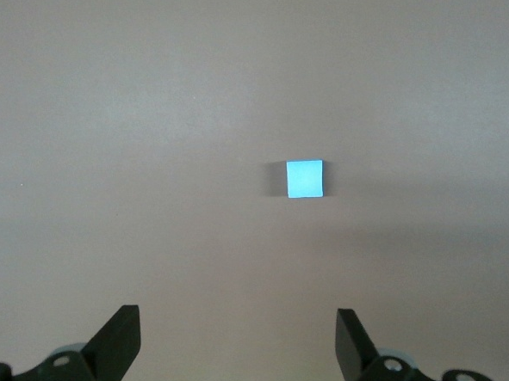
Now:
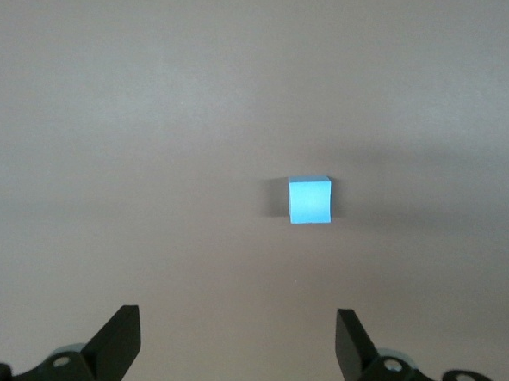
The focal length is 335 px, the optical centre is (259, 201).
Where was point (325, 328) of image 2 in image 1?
[322, 300]
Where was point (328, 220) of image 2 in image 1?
[321, 194]
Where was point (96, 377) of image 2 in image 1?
on the gripper
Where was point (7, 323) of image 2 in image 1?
[35, 299]
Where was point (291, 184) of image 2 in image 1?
[288, 164]
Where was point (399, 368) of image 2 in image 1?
on the gripper
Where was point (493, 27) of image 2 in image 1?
[457, 29]
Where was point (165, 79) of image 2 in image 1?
[179, 78]
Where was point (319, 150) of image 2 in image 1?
[312, 136]
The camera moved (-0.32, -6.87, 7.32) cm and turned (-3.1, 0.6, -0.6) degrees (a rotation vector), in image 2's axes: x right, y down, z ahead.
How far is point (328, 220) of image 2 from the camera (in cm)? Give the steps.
In image 1: (321, 194)
Lens distortion: small
Corrected for the turn = (321, 194) rotated by (3.1, -0.6, 0.6) degrees = (318, 176)
Parallax in y = 176 − 220 = -44 px
Pixels from centre = 176 − 201 = -25 px
Depth = (focal length × move down − pixels from centre × move ahead) / parallax = (335 × (-6.87) − (-25) × 7.32) / (-44) = (-2301.45 − (-183)) / (-44) = -2118.45 / (-44) = 48.1 cm
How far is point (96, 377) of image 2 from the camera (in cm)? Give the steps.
In image 1: it moves with the camera, so can't triangulate
Depth by eye ≈ 11.3 cm
